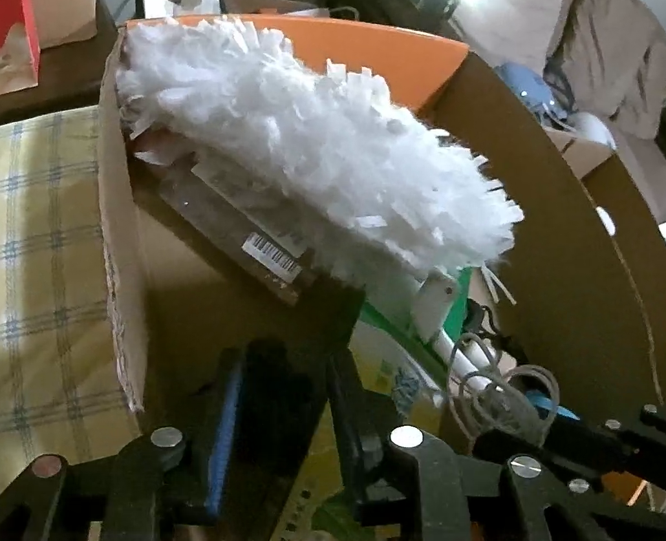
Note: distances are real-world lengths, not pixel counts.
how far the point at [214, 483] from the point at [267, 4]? approx. 67.5 centimeters
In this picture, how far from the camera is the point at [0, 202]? approx. 17.4 centimeters
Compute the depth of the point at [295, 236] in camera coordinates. approx. 17.0 centimeters
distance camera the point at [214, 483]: approx. 6.6 centimeters
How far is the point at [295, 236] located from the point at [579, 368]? approx. 18.2 centimeters
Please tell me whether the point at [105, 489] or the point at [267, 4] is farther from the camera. the point at [267, 4]
